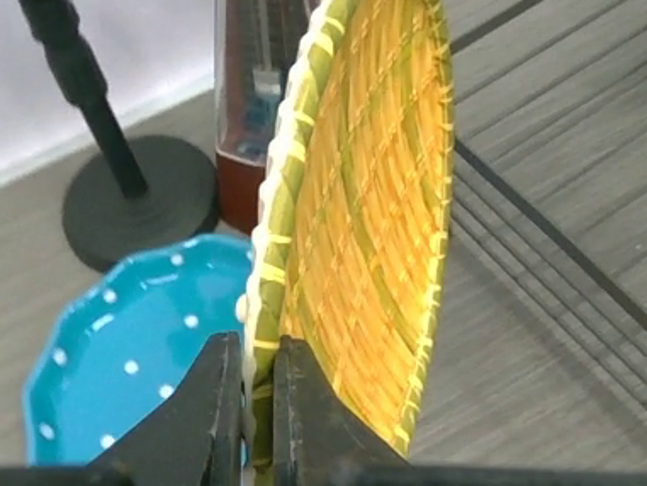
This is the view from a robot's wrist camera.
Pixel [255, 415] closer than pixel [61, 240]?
Yes
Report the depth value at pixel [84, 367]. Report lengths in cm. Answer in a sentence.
Looking through the camera, pixel [84, 367] is about 41.7 centimetres away.
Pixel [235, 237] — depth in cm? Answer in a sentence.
Seen from the camera, pixel [235, 237] lies at a depth of 47.0 centimetres.
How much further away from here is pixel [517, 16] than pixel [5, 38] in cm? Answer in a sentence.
Relative to pixel [5, 38], pixel [517, 16] is further back by 8.7 centimetres.
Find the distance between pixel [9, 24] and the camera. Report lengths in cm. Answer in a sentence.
Pixel [9, 24] appears at a camera distance of 46.4 centimetres.
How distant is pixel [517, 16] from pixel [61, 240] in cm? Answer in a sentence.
The estimated distance from pixel [517, 16] to pixel [61, 240] is 36.5 centimetres.
